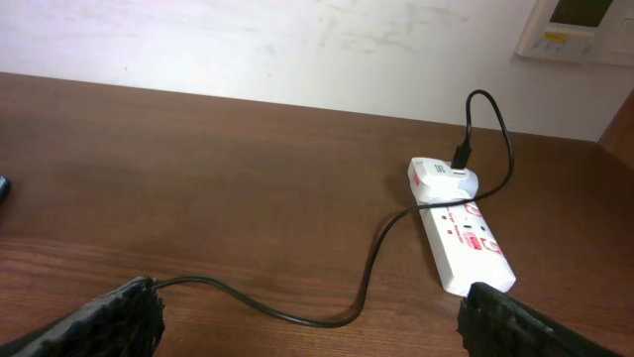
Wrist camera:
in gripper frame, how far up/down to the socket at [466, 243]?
It's 11.9 cm down in the gripper's frame.

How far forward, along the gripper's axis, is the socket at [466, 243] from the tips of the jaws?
19.0 cm from the fingertips.

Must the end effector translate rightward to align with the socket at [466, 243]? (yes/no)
yes

